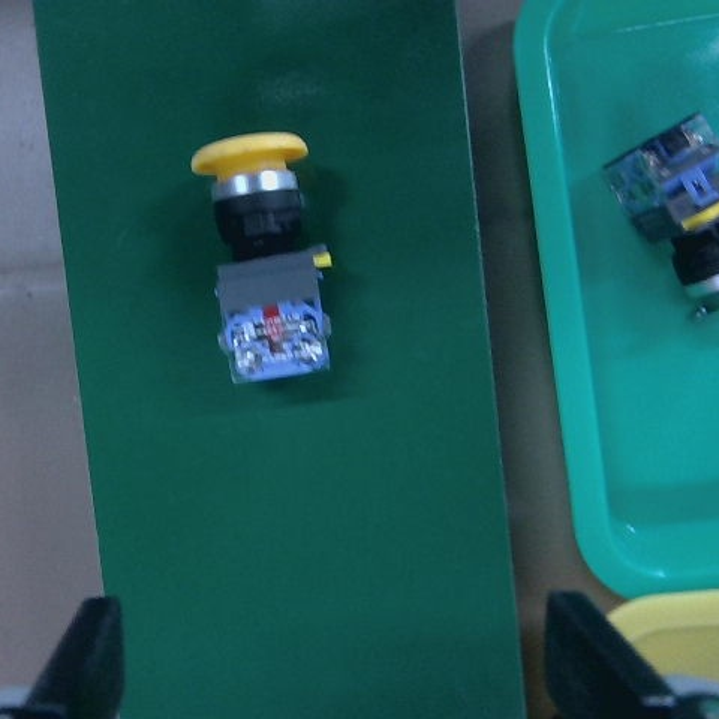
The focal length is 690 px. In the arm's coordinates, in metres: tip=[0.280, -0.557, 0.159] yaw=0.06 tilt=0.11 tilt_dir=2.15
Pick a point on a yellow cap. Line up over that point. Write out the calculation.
Yellow cap: at (261, 150)
Spot straight below the gripper: (327, 523)
Gap right in the picture ≈ -0.019 m
Gap up in the picture ≈ 0.126 m
Picture right, in the arm's axes = (cos(yaw), sin(yaw)) = (cos(0.06), sin(0.06)) = (0.998, 0.060)
Picture up, in the arm's axes = (-sin(yaw), cos(yaw)) = (-0.060, 0.998)
Move = gap right × picture right + gap up × picture up = -0.019 × (0.998, 0.060) + 0.126 × (-0.060, 0.998) = (-0.027, 0.125) m
Goal = tip + move = (0.280, -0.557) + (-0.027, 0.125) = (0.253, -0.432) m
Distance to move = √((-0.027)² + 0.125²) = 0.128 m
Lined up already (within 0.02 m)? 0.128 ≥ 0.02, so no
